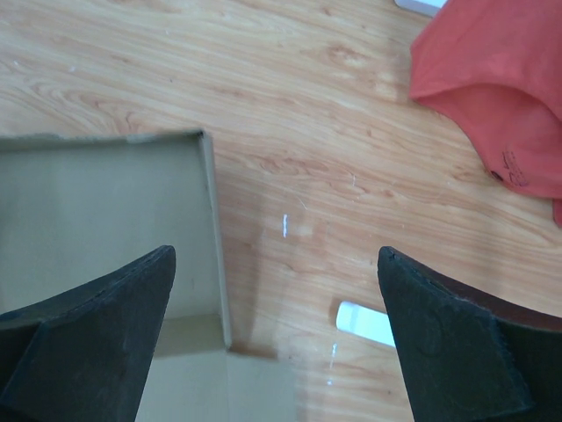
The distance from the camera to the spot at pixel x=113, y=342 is 4in.
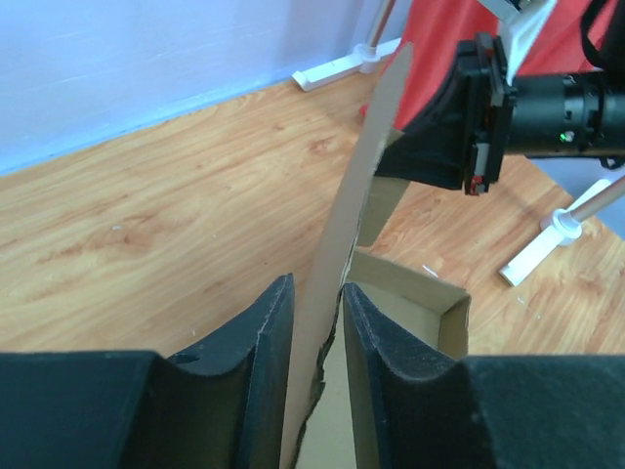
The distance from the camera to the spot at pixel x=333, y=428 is 15in.
